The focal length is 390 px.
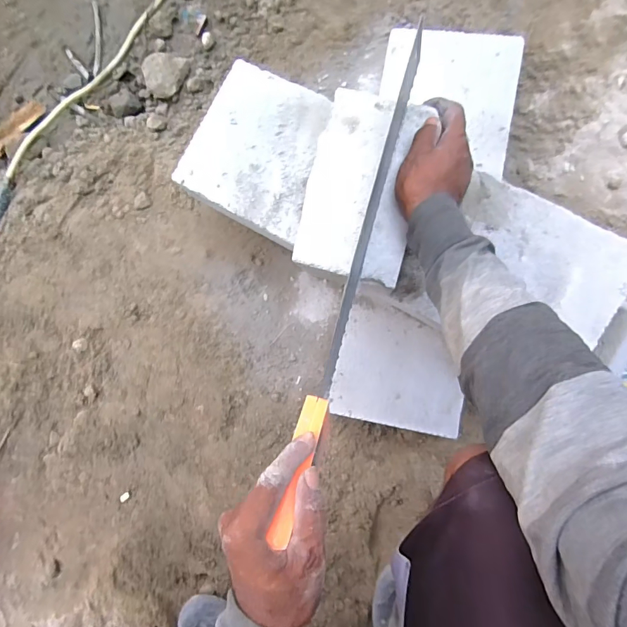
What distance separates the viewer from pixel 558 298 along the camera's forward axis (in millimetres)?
483

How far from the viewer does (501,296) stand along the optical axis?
0.967 feet

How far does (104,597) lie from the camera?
25.52 inches

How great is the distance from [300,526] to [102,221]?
697 mm

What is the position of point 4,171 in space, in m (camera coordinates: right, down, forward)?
(-0.640, -0.295, 0.811)

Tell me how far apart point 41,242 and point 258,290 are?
0.445 meters

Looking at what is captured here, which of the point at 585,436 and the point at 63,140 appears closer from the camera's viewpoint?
the point at 585,436

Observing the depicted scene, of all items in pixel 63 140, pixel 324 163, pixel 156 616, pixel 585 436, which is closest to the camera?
pixel 585 436

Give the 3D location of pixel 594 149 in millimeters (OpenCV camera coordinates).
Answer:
(455, -265, 634)

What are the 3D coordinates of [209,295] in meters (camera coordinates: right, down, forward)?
(-0.185, -0.032, 0.700)

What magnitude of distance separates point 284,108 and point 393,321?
338 millimetres

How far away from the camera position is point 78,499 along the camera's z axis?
699 millimetres

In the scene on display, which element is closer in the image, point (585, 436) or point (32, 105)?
point (585, 436)

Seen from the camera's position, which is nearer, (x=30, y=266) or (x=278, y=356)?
(x=278, y=356)

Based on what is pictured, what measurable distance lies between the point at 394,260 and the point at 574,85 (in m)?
0.521

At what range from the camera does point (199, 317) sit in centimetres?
69.7

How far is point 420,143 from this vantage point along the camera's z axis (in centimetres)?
39.4

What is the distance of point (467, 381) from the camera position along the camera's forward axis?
305 millimetres

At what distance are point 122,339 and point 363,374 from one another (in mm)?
442

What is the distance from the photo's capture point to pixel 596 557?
7.38 inches

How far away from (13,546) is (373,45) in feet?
3.571

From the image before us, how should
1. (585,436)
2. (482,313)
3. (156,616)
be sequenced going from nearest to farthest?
(585,436)
(482,313)
(156,616)

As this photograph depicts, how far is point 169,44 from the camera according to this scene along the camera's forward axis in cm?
81.0
